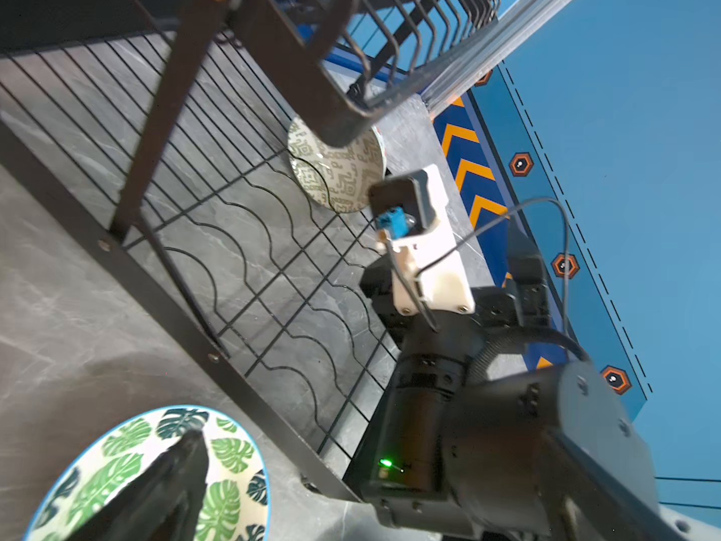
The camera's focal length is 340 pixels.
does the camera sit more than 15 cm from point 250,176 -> Yes
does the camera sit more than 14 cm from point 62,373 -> Yes
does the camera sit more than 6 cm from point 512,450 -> Yes
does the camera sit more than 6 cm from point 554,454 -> Yes
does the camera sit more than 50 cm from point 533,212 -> Yes
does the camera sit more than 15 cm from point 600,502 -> No
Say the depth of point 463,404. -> 16.2 cm
